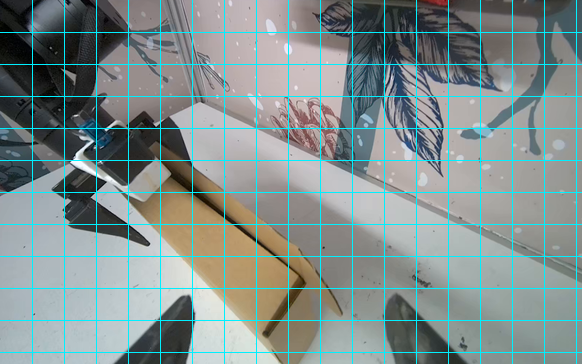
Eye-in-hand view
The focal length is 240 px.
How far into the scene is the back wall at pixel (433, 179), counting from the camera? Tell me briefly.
Roughly 18.8 in.
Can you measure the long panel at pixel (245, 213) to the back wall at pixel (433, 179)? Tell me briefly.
About 16.1 in.
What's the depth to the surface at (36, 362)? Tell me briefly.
Its depth is about 12.7 in.
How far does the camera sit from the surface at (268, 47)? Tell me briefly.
I'd estimate 22.7 in.
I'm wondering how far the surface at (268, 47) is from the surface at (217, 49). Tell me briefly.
roughly 8.2 in
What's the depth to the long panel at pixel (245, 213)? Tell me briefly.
That's 8.8 in.
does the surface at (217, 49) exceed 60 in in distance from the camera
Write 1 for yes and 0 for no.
0
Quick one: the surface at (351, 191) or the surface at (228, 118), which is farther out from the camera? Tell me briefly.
It would be the surface at (228, 118).
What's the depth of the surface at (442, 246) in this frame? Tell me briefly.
The depth is 16.2 in.
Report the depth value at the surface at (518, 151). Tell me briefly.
About 14.6 in from the camera.
